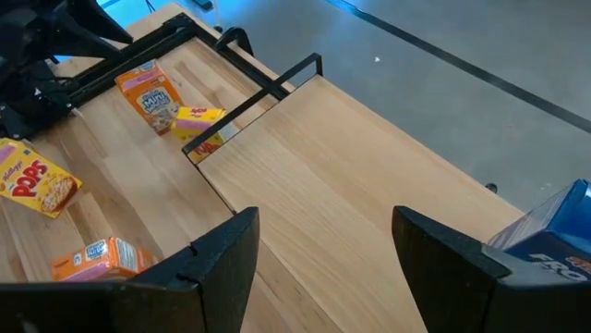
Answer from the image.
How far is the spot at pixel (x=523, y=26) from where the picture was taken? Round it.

188 cm

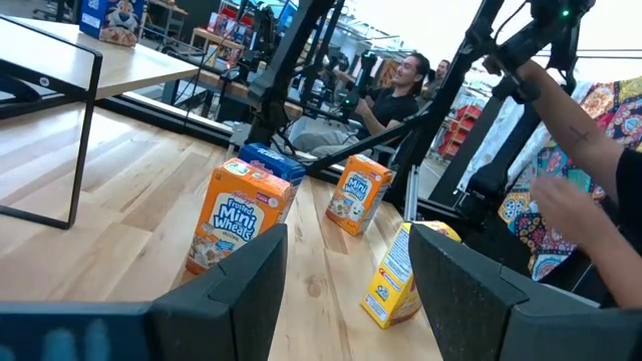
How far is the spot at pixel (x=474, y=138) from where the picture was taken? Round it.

336 cm

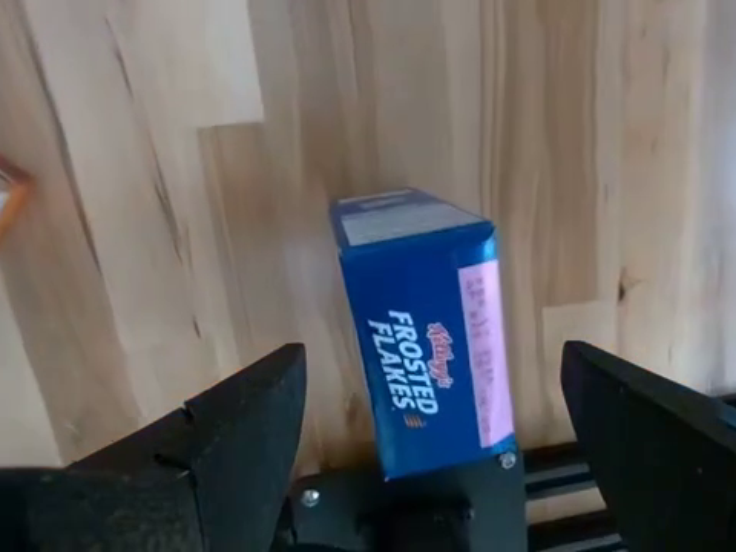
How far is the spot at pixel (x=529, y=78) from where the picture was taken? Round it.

24 cm

